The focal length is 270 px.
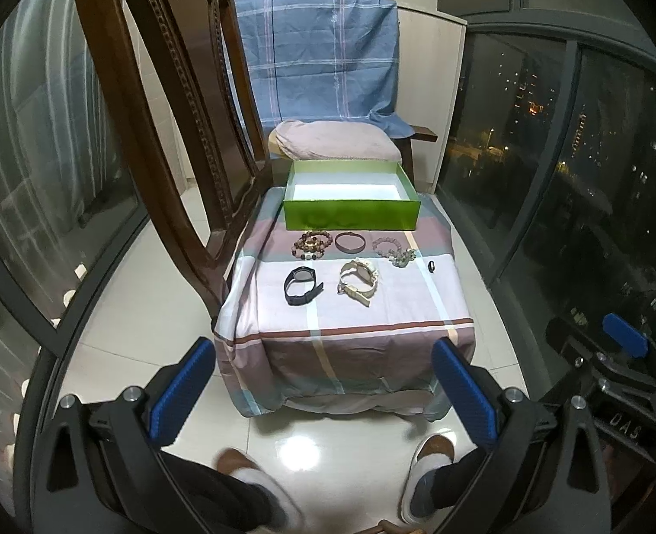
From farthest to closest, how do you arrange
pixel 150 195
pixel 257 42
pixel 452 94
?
pixel 452 94
pixel 257 42
pixel 150 195

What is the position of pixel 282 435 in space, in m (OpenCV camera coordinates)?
(-0.118, 0.447, 0.596)

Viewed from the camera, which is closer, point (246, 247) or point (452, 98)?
point (246, 247)

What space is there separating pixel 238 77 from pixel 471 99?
119.1cm

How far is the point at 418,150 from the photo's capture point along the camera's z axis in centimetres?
134.6

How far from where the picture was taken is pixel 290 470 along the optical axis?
0.527 metres

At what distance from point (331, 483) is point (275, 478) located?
142mm

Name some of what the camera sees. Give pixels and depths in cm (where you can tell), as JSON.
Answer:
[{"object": "cream watch", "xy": [359, 283], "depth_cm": 44.0}, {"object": "small black ring", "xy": [432, 266]}, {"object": "dark band", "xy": [349, 241]}, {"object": "carved wooden chair", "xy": [144, 152], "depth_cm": 19.6}, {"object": "black watch", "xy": [301, 286], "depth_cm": 43.5}, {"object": "cloth-covered stool", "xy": [347, 308], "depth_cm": 40.3}]

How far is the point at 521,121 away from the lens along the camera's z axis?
709 millimetres

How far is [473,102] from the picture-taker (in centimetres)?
100.5

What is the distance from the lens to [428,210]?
59.5 cm

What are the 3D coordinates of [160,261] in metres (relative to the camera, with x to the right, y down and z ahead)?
(-0.749, -0.021, 1.023)

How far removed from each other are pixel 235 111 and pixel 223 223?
0.713 feet

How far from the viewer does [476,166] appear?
109.1cm

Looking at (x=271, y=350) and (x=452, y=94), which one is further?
(x=452, y=94)

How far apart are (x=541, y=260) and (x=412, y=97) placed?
989 millimetres

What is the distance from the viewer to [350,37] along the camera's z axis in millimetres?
881

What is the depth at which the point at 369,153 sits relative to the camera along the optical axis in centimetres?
67.7
